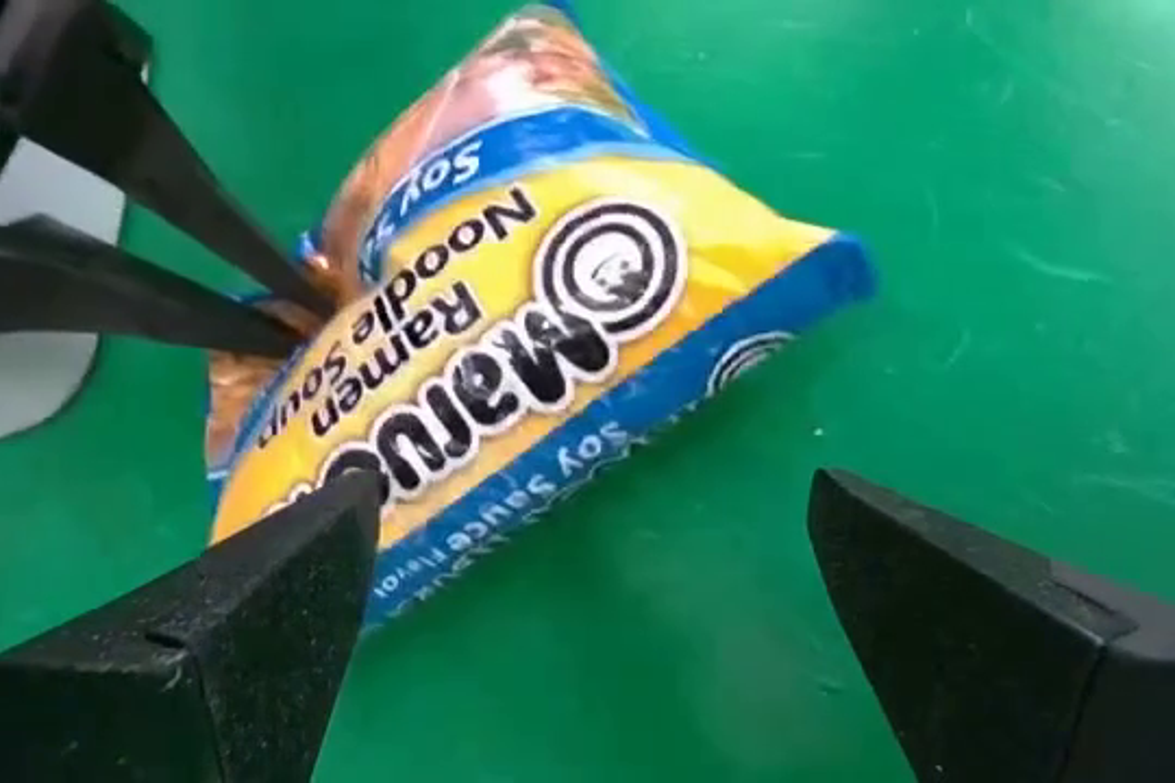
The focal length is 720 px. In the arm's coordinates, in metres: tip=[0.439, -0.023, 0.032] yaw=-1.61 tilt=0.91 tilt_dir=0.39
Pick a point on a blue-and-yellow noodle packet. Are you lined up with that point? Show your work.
Blue-and-yellow noodle packet: at (579, 281)
Where the gripper would land if lowered vertically: (675, 550)
Error right in the picture ~ 0.002 m
Error up in the picture ~ 0.033 m
Picture right, in the arm's axes = (cos(yaw), sin(yaw)) = (cos(-1.61), sin(-1.61)) = (-0.039, -0.999)
Picture up, in the arm's axes = (-sin(yaw), cos(yaw)) = (0.999, -0.039)
Move = error right * picture right + error up * picture up = 0.002 * (-0.039, -0.999) + 0.033 * (0.999, -0.039) = (0.033, -0.003) m
Goal = tip + move = (0.439, -0.023) + (0.033, -0.003) = (0.472, -0.026) m
Length of the move = sqrt(0.033**2 + (-0.003)**2) = 0.033 m
Lined up (within 0.02 m)? 0.033 >= 0.02, so no
